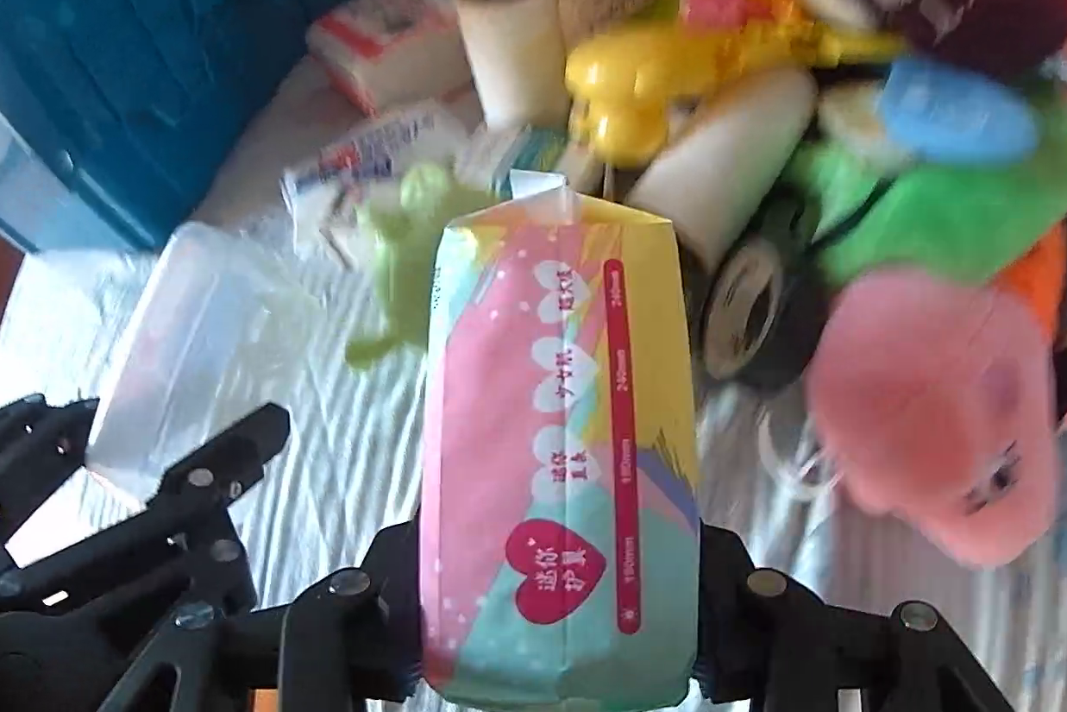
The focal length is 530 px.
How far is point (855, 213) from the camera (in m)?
0.16
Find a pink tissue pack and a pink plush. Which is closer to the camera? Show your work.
Pink tissue pack: at (561, 446), depth: about 8.0 cm
Pink plush: at (930, 375), depth: about 12.5 cm
Comparison: 8.0 < 12.5
Closer: pink tissue pack
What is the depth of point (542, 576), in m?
0.07
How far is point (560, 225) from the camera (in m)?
0.09
